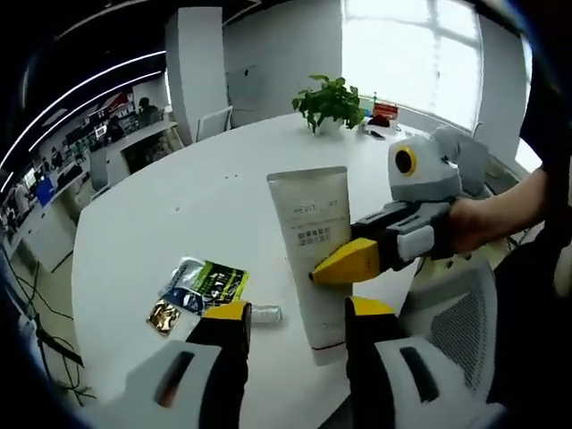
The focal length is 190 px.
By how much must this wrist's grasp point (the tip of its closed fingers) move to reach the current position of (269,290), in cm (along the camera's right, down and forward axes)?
(-3.5, 8.6, 19.3)

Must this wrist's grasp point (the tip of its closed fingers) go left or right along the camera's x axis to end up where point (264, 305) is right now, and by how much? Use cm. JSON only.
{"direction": "left", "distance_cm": 4.1}

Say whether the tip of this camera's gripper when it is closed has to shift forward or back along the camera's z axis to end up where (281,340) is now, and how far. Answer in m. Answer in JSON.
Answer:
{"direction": "forward", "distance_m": 0.122}

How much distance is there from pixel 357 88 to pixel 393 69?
1.430 metres

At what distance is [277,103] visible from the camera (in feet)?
8.798

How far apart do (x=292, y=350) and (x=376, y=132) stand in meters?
1.233

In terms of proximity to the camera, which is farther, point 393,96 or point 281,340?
point 393,96

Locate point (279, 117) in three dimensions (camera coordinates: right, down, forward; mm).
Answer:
(-87, -757, 1354)

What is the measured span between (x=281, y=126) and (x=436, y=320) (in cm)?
121.0

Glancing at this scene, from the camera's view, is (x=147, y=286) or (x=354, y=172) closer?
(x=147, y=286)

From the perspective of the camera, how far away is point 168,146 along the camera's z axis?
2.834 metres

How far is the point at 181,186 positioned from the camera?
0.594 m

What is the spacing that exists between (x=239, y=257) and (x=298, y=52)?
2.880 meters

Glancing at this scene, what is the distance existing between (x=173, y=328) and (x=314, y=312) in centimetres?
27.9

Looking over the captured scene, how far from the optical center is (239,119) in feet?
10.983

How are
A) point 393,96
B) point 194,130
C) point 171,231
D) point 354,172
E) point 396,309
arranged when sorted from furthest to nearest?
point 194,130 > point 393,96 > point 354,172 > point 171,231 > point 396,309

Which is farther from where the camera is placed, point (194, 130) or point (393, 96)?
point (194, 130)

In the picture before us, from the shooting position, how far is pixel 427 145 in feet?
0.439

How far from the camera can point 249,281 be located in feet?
1.078

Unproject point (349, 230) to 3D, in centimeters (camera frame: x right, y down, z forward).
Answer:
(4.5, 1.3, 13.9)

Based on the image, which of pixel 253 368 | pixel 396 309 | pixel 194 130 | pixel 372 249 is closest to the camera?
pixel 372 249

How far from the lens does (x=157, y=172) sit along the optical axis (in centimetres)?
70.3

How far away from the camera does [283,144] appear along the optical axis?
0.856 m

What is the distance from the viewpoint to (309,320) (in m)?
0.138

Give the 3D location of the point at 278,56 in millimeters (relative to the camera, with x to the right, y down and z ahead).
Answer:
(-182, -2398, 2148)

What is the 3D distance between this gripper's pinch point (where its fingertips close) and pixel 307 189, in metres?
0.069

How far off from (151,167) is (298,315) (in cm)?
97.3
